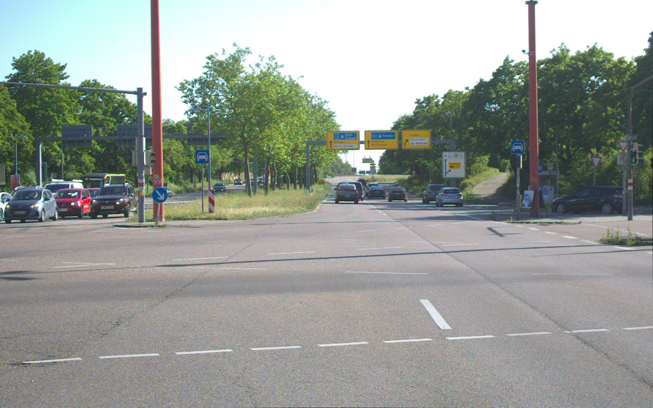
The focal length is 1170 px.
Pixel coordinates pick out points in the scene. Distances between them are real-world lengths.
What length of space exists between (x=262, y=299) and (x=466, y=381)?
654 centimetres

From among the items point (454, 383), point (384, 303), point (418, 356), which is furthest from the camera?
point (384, 303)

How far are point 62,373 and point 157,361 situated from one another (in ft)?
3.13

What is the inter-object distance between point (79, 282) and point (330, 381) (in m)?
9.65

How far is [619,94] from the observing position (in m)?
74.7

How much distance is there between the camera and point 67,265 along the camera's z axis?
21675 millimetres

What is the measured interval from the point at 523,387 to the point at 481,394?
576mm

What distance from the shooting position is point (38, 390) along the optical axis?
8.96m

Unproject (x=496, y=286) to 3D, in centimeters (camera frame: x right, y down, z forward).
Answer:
(262, 131, 1781)

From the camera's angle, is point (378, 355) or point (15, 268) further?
point (15, 268)

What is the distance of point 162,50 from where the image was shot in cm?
4790

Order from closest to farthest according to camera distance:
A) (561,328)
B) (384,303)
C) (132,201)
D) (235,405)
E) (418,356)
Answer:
(235,405) < (418,356) < (561,328) < (384,303) < (132,201)

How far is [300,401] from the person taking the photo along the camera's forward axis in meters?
8.50

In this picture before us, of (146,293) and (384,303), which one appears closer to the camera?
(384,303)

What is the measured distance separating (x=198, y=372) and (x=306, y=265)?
12.4m

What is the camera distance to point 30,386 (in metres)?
9.05

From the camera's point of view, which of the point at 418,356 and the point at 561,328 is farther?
the point at 561,328

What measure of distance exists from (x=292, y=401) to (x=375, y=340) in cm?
326

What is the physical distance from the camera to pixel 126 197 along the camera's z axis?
54.7m

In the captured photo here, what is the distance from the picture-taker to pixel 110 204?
5439 cm

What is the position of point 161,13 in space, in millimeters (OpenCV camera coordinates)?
(-6692, -7629, 47895)

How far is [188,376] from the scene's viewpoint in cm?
966

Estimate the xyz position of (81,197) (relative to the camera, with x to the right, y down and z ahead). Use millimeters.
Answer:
(-11935, -115, 57349)
